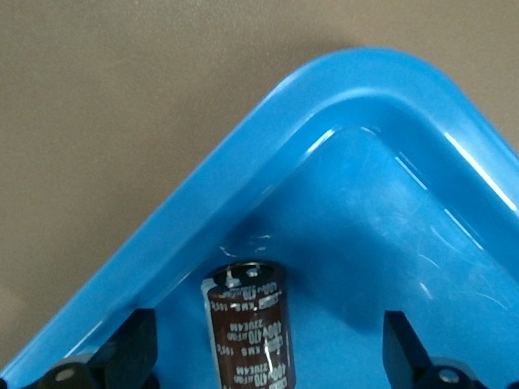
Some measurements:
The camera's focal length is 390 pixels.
Which is closer to the hand's fingertips, the tray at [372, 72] or the brown capacitor? Answer in a sentence.
Answer: Pretty sure it's the brown capacitor.
